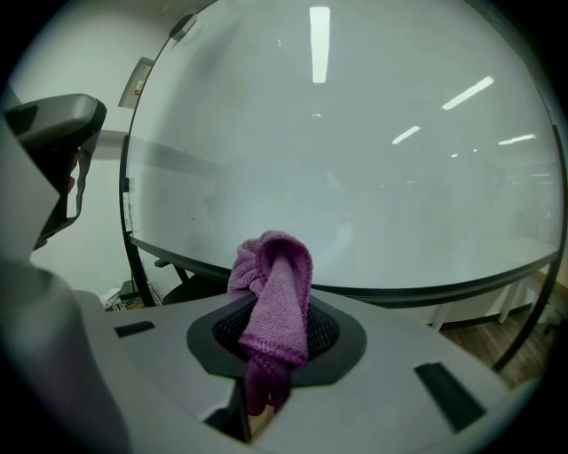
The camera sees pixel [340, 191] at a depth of 31.8 cm.
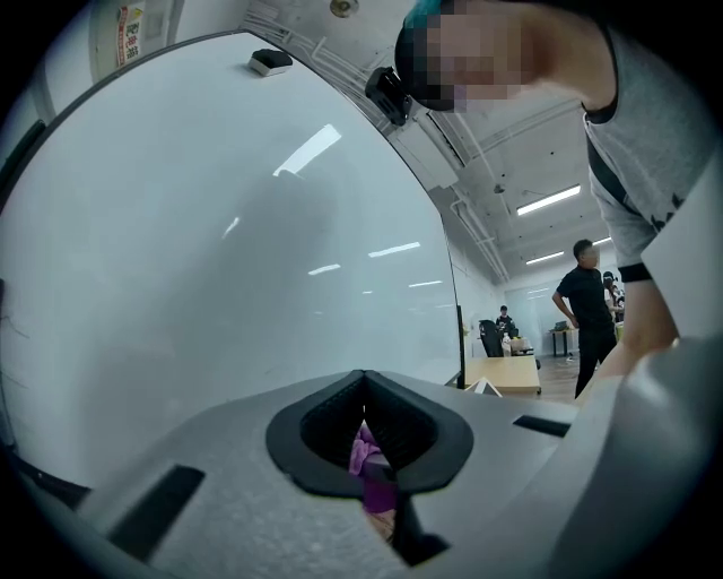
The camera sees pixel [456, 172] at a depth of 225.9 cm.
